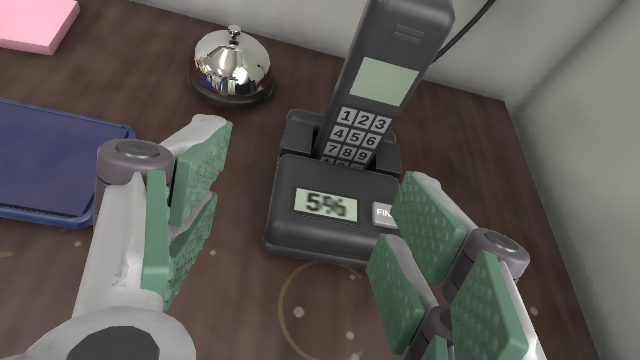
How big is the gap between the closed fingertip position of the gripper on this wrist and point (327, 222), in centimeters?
10.8

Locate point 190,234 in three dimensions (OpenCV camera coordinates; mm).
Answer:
(-41, 17, 108)

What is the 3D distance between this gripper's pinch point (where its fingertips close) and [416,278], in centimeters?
4.5

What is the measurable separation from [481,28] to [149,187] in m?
0.43

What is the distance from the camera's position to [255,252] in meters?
0.26

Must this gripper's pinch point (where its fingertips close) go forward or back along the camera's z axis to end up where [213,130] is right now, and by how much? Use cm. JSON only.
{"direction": "back", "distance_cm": 1.8}

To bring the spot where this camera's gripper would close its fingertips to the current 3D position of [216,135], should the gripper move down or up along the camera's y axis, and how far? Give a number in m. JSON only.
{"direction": "up", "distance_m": 0.029}

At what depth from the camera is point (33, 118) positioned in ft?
0.84

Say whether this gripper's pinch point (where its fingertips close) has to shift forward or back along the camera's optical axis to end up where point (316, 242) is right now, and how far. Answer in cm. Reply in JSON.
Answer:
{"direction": "forward", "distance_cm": 10.6}

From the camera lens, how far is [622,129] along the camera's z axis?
0.33 metres

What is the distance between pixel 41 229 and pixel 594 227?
474 mm

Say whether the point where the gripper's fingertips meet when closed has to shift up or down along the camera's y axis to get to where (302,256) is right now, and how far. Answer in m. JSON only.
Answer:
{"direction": "down", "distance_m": 0.042}

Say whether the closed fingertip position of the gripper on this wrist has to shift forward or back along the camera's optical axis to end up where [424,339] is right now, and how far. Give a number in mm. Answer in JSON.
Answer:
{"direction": "back", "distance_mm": 24}

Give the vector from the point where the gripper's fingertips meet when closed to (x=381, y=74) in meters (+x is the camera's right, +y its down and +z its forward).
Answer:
(0.042, -0.078, 0.076)

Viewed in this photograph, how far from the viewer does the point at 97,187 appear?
7.6 cm

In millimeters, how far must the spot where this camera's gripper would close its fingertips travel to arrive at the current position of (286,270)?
139

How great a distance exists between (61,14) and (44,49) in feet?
0.16

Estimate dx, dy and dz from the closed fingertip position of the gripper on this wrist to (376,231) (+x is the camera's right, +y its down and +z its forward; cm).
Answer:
(4.5, 2.1, 11.3)

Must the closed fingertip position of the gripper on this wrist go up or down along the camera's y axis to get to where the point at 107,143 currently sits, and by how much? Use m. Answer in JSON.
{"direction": "up", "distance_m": 0.023}

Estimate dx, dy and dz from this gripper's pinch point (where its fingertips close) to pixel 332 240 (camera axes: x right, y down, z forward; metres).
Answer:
(0.014, 0.026, 0.105)
